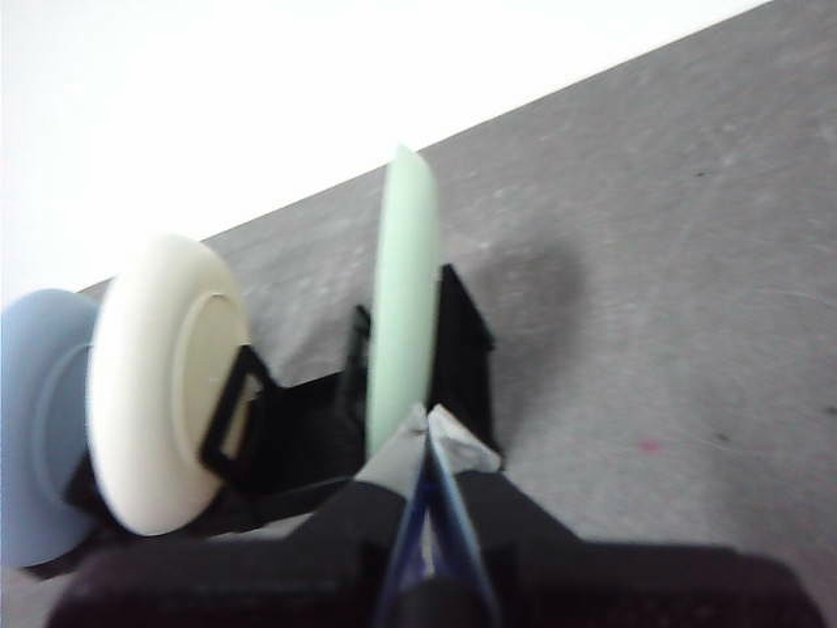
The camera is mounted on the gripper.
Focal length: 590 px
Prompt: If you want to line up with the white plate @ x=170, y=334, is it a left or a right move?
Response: left

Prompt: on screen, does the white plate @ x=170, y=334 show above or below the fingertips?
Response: above

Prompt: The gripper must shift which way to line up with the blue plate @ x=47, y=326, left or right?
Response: left

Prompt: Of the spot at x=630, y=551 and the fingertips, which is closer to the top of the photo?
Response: the fingertips

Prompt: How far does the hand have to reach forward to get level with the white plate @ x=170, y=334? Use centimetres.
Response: 19.6 centimetres

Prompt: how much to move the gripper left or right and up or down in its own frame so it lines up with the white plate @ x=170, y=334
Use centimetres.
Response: 14.7 centimetres left, then 6.2 centimetres down

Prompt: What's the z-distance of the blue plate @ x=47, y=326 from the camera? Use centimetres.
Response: 39.2 centimetres

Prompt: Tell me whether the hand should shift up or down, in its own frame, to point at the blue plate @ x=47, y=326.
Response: down

